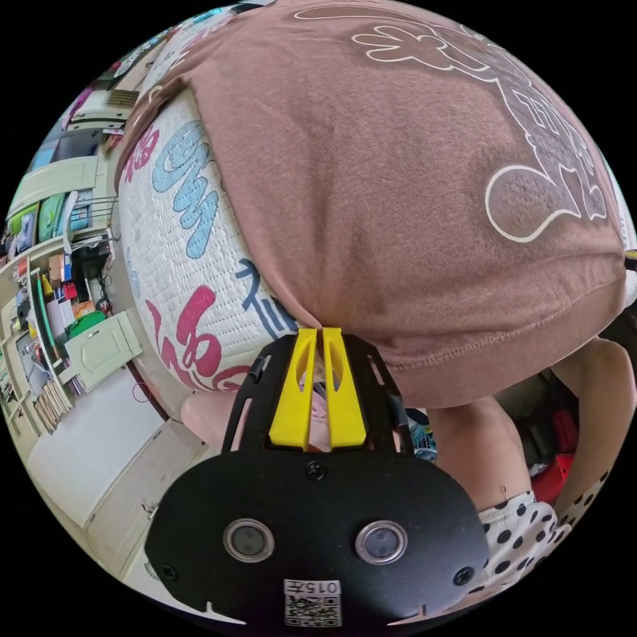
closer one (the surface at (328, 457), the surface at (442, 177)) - the surface at (328, 457)
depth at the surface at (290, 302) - 12.5 centimeters
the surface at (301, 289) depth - 12.6 centimeters
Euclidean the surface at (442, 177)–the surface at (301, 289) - 11.5 centimeters
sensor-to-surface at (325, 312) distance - 13.1 centimeters
